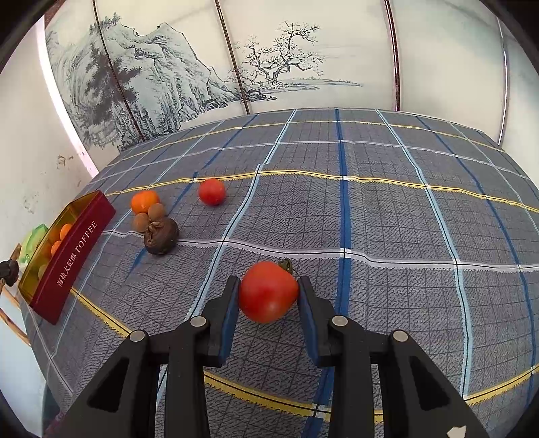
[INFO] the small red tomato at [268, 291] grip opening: 30 mm.
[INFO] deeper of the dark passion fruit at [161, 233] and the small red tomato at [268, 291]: The dark passion fruit.
